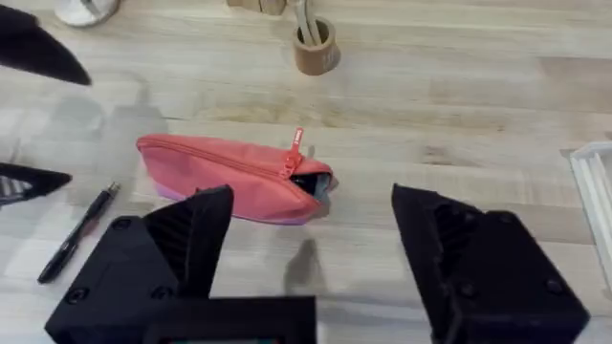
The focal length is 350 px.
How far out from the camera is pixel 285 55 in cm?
52.9

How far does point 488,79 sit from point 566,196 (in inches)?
7.33

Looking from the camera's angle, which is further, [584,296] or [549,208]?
[549,208]

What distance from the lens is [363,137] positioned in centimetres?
47.9

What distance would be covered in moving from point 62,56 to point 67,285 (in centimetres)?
27.6

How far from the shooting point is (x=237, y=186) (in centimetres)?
38.9

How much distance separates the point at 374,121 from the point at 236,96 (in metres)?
0.20

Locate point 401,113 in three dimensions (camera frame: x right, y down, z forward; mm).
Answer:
(127, -75, 489)

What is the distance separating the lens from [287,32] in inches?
21.42

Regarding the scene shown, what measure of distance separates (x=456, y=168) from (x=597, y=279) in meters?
0.20

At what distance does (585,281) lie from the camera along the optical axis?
0.41 m

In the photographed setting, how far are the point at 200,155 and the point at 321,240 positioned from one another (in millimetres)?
178

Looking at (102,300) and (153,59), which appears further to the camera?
(153,59)

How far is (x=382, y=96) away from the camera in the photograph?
499 millimetres

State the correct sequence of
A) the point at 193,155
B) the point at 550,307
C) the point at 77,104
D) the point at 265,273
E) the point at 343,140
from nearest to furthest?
the point at 550,307 → the point at 193,155 → the point at 265,273 → the point at 343,140 → the point at 77,104

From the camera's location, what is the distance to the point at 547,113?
0.48 m

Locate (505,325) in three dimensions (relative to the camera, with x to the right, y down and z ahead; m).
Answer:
(0.054, 0.044, 0.097)

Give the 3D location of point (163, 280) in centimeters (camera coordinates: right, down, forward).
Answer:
(-4.6, 3.6, 11.1)

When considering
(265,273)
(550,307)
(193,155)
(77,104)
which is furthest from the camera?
(77,104)

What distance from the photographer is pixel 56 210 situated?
461 mm

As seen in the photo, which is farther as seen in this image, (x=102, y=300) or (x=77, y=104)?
(x=77, y=104)

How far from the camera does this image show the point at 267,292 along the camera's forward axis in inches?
16.40

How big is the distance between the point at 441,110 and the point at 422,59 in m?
0.09
